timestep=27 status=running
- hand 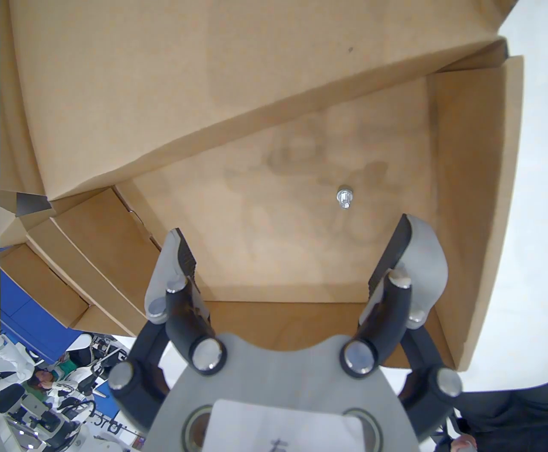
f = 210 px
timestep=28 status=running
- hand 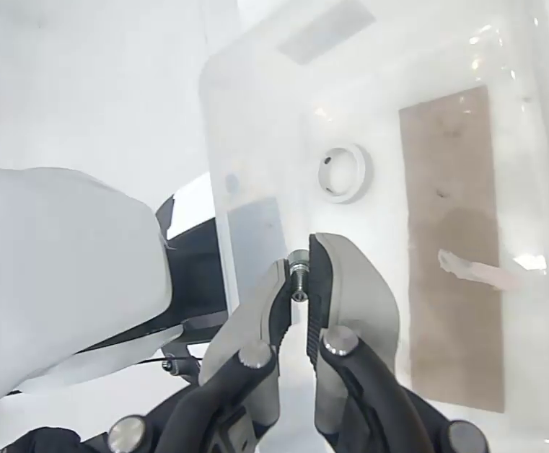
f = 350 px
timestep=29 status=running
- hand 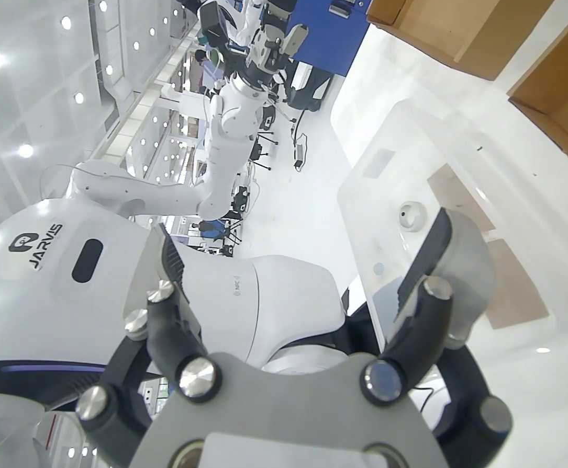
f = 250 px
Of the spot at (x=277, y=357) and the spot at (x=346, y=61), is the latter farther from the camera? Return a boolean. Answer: True
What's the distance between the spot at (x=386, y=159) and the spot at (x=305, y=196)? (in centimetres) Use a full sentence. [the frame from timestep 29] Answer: The distance separating the spot at (x=386, y=159) and the spot at (x=305, y=196) is roughly 203.8 cm.
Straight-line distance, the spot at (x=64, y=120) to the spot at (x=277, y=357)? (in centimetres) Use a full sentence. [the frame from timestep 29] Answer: The spot at (x=64, y=120) and the spot at (x=277, y=357) are 541.6 cm apart.
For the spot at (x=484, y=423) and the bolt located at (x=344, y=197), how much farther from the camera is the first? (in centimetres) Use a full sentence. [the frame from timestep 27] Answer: Along the optical axis, the spot at (x=484, y=423) lies beyond the bolt located at (x=344, y=197) by 46.4 cm.
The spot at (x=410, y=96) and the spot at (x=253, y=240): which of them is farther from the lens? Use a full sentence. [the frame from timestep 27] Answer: Measured from the camera, the farther of the spot at (x=410, y=96) and the spot at (x=253, y=240) is the spot at (x=253, y=240).
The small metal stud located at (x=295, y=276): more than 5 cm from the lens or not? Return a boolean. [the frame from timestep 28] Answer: True
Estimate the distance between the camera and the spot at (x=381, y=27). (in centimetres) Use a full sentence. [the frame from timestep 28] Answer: The z-distance from the camera to the spot at (x=381, y=27) is 23.3 cm.
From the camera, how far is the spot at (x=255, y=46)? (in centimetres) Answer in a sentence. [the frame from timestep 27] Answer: The distance from the camera to the spot at (x=255, y=46) comes out to 7.9 cm.
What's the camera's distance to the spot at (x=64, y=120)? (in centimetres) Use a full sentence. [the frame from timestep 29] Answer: In camera coordinates, the spot at (x=64, y=120) has a depth of 384.8 cm.
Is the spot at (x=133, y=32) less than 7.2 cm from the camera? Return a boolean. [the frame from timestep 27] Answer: False
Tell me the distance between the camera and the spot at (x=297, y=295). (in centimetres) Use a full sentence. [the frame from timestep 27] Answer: The distance between the lens and the spot at (x=297, y=295) is 24.4 cm.
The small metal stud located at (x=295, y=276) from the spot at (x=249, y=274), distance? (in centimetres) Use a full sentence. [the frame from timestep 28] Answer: Going straight from the small metal stud located at (x=295, y=276) to the spot at (x=249, y=274) covers 14.0 cm.
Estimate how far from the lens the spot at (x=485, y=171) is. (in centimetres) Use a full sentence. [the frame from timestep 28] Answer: Seen from the camera, the spot at (x=485, y=171) lies at a depth of 22.4 cm.
